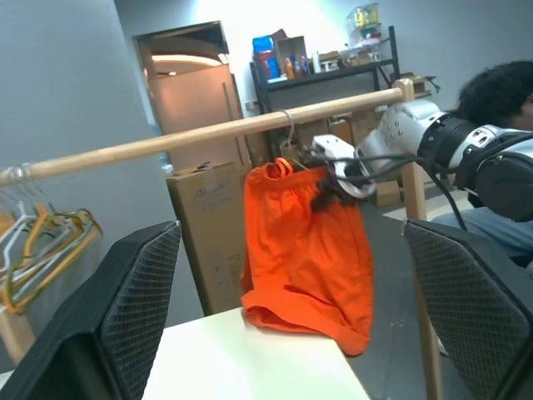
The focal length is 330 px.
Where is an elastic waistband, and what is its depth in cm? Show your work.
Location: (261, 175)
Edges: (248, 174), (319, 180)
Size in pixels = √((319 - 248)² + (180 - 174)²) = 71 px
Real size ≈ 11.1 cm
Depth = focal length · real size / size in pixels = 330 · 11.1 / 71 = 51.6 cm
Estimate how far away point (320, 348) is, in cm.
44.4
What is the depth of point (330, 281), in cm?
49.7
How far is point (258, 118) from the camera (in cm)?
52.6
